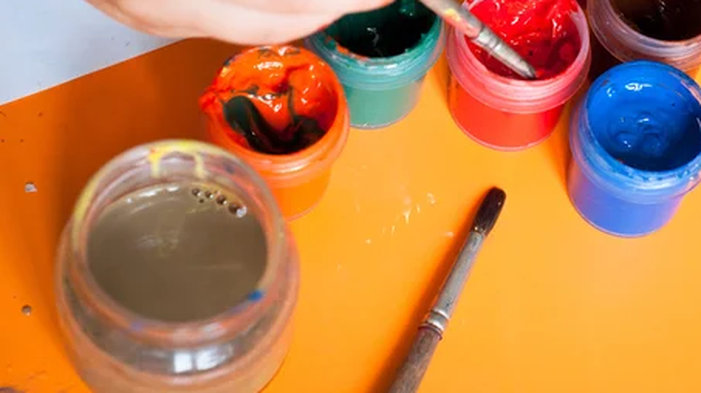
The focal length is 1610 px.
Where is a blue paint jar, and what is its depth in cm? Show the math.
Position in the image: (638, 147)
Edge pixels: (605, 231), (669, 65)
Apparent span = sqrt((669 - 605)^2 + (231 - 65)^2) = 178 px
True span: about 4.2 cm
Depth = focal length * true span / apparent span = 1610 * 4.2 / 178 = 38.0 cm
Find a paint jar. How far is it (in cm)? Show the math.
Position in the image: (280, 119)
Edge pixels: (245, 51), (319, 198)
Apparent span = sqrt((319 - 245)^2 + (198 - 51)^2) = 165 px
True span: about 3.9 cm
Depth = focal length * true span / apparent span = 1610 * 3.9 / 165 = 38.1 cm
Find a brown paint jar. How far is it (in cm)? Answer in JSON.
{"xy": [658, 6], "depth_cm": 40.4}
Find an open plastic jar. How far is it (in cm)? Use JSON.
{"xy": [537, 44], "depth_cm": 39.8}
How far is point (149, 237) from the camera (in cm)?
34.5
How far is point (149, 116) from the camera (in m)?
0.390
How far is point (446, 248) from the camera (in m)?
0.381
